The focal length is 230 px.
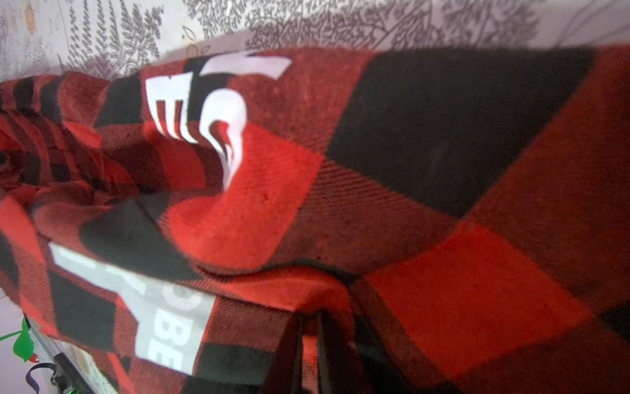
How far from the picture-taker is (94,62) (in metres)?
0.15

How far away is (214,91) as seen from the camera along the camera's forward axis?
0.08 m

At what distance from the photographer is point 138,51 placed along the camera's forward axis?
124mm

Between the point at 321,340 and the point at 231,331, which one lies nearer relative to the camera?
the point at 321,340

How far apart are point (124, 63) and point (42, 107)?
0.217ft

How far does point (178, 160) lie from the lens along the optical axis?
0.383 ft

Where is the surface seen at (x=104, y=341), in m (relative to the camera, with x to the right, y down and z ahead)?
(-0.113, 0.073, 0.123)

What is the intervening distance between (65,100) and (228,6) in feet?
0.36

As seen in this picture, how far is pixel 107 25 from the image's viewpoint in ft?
0.44

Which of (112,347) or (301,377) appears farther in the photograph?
(112,347)

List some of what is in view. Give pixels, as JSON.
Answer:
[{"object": "shirt", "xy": [467, 296]}]

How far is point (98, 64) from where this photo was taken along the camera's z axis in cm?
14.7

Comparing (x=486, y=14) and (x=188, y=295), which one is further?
(x=188, y=295)

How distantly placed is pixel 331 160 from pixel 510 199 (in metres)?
0.05

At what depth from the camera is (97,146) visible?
123mm

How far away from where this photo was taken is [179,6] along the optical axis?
0.10 m

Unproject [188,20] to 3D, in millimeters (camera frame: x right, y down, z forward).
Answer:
(-57, -74, 103)

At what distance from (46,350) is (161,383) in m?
0.44
